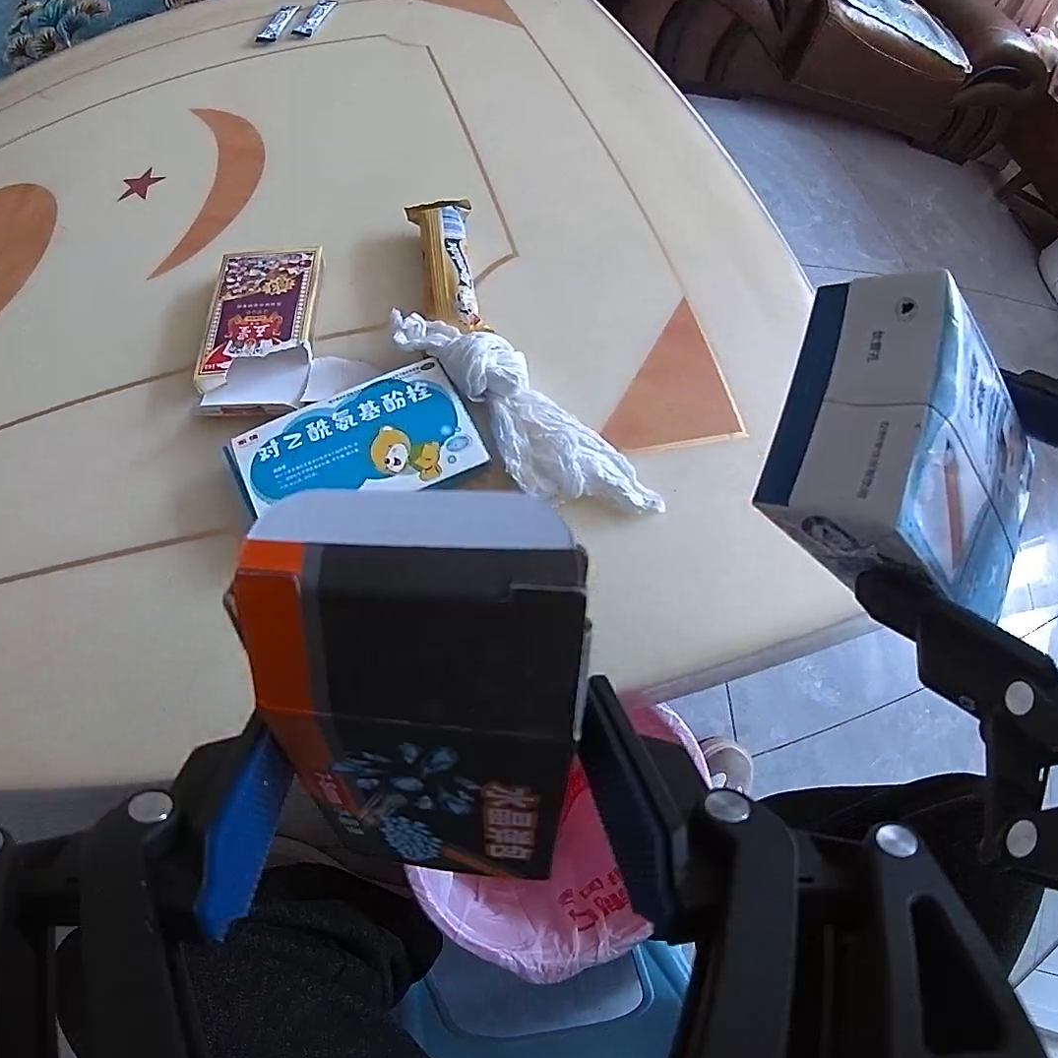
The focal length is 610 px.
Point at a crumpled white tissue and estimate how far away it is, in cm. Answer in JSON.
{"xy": [530, 412], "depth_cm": 29.1}
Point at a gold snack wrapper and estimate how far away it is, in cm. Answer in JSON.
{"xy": [448, 261], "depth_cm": 30.7}
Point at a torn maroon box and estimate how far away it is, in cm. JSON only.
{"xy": [261, 325], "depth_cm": 29.9}
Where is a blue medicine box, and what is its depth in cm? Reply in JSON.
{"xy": [365, 436], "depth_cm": 28.2}
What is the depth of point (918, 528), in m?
0.09
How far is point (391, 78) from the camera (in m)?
0.39
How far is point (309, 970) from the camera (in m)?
0.32
